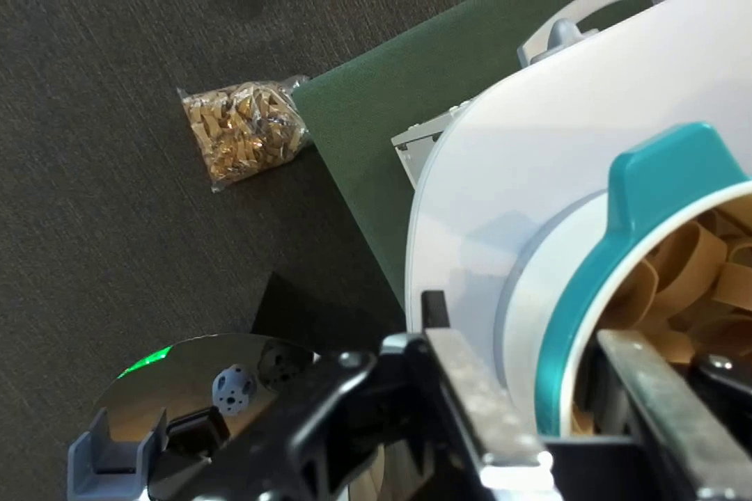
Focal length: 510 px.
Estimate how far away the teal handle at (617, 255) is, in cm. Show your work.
Physical size ≈ 8.2 cm
Opposite edges: (538, 362), (712, 128)
Size in the image = √((712 − 538)² + (362 − 128)²) = 292 px
Distance from the camera = focal length × physical size / size in the image = 510 × 8.2 / 292 = 14.3 cm
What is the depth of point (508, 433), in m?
0.08
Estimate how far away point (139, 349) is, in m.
1.05
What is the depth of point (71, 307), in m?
1.01
